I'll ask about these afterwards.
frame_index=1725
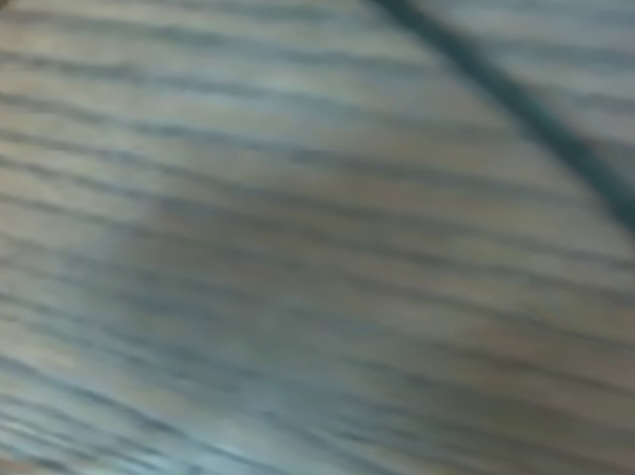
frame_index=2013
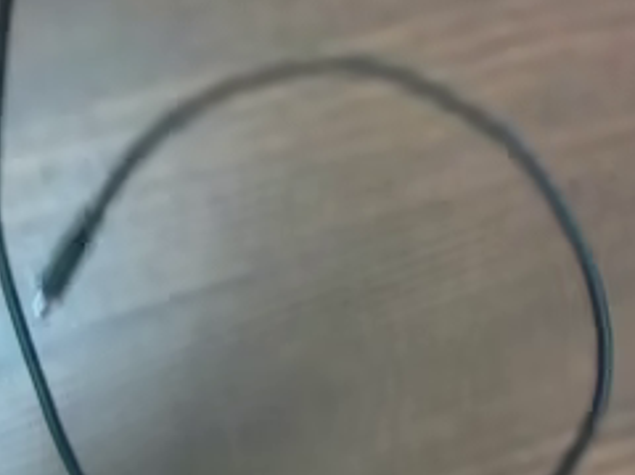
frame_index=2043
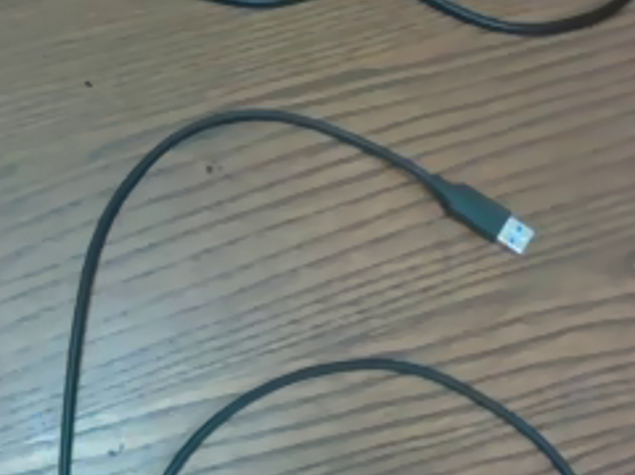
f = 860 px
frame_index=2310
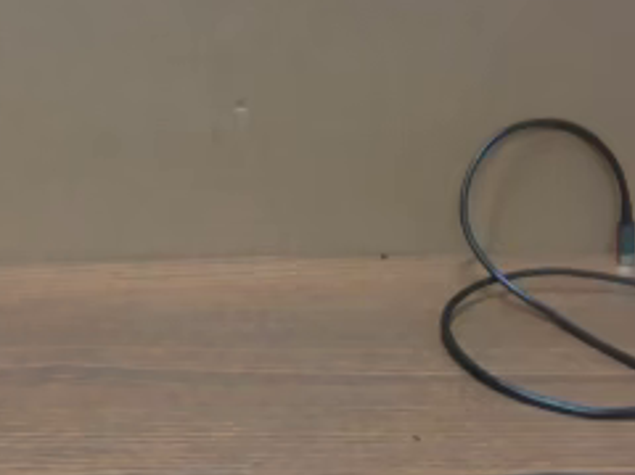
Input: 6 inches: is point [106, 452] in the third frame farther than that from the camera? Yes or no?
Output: yes
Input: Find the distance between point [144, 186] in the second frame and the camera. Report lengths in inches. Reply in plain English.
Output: The camera is 11.9 inches from point [144, 186] in the second frame.
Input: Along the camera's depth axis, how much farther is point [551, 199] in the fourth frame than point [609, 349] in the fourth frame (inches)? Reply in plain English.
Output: About 4.8 inches further away.
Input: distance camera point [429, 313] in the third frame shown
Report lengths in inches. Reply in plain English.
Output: That's 14.7 inches.
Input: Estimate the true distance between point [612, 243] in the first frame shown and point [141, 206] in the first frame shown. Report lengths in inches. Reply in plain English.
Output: Just about 3.7 inches.
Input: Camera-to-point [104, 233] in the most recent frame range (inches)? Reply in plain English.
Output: 24.4 inches, roughly.
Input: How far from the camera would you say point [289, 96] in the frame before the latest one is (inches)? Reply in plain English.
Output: It's about 15.7 inches away.
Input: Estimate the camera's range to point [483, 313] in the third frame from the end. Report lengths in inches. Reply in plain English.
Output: Around 12.8 inches.
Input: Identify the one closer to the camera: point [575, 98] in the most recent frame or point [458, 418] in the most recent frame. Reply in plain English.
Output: Going with point [458, 418] in the most recent frame.
